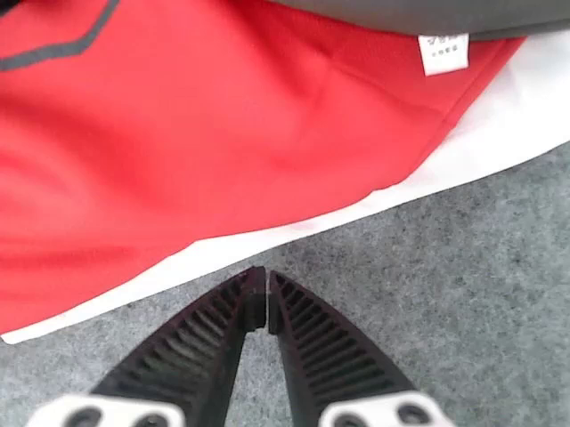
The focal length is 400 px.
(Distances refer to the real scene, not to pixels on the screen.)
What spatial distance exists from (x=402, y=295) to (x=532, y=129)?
73 millimetres

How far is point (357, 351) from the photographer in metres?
0.094

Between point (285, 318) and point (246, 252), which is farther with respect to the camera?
point (246, 252)

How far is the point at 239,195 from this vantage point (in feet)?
0.434

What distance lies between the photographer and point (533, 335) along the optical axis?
0.435 feet

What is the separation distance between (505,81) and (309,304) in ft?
0.333

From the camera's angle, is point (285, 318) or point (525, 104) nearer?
point (285, 318)

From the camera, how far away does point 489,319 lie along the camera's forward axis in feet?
0.438

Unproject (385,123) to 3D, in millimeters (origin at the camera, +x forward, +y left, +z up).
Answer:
(132, -30, 30)

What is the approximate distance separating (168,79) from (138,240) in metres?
0.057

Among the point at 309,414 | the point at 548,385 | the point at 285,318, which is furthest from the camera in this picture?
the point at 548,385

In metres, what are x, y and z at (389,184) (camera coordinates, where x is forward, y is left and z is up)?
(0.136, -0.032, 0.010)

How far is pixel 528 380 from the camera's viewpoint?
0.431 ft

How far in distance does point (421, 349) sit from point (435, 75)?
0.092m

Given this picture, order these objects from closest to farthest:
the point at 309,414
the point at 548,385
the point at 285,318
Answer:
the point at 309,414 → the point at 285,318 → the point at 548,385

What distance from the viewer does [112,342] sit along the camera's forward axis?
138 mm

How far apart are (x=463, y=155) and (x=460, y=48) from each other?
0.116ft

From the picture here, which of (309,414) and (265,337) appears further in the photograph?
(265,337)

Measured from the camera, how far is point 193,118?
138 mm

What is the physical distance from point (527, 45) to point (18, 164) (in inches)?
7.08

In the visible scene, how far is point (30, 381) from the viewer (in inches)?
5.42

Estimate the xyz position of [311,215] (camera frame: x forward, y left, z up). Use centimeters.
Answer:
(13.6, -0.6, -0.1)

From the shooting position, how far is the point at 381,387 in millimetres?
83
